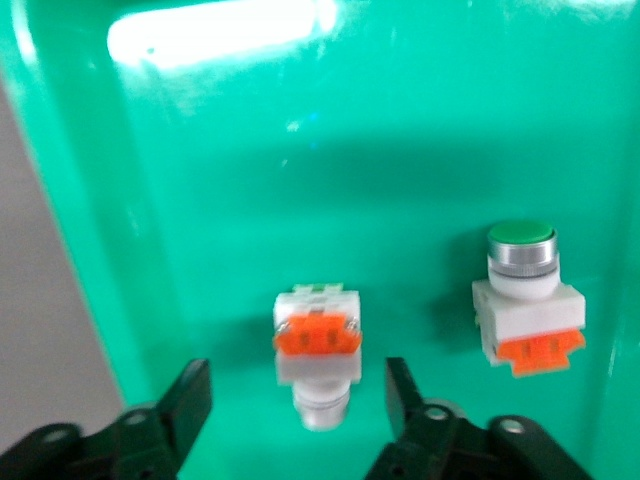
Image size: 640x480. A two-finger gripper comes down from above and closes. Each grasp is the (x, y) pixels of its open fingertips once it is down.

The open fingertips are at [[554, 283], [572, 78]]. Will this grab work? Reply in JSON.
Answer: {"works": false, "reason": "finger_hits_object"}

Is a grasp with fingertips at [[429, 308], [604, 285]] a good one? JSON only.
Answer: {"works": true}

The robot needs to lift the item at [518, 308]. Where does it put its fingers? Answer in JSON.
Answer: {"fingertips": [[451, 297], [582, 278]]}

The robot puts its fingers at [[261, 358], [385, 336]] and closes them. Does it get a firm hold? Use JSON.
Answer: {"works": true}

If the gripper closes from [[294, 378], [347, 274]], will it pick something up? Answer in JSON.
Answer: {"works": false, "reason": "finger_hits_object"}

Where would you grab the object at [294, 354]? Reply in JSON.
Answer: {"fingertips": [[260, 351], [380, 348]]}

